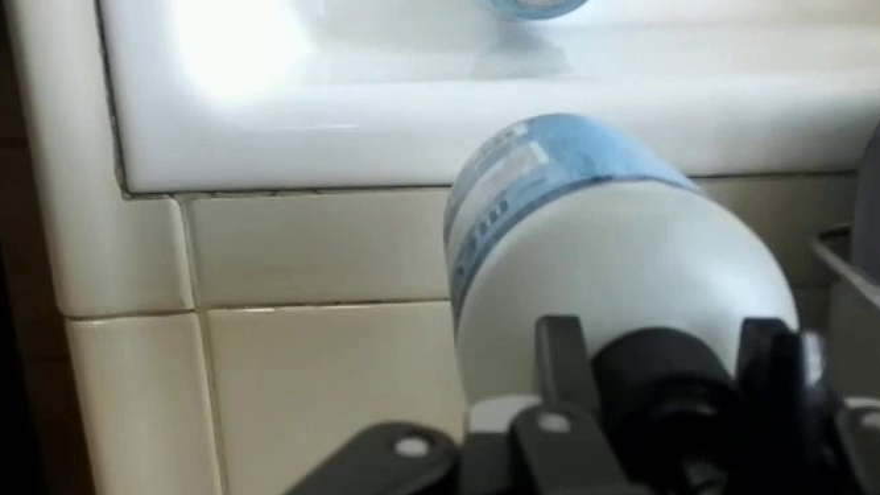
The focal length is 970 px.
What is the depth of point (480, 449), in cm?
13.0
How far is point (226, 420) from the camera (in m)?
0.387
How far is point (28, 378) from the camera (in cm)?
134.7
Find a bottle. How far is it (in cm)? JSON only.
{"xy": [589, 236], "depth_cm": 17.9}
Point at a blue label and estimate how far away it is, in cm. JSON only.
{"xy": [560, 153], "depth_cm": 20.9}
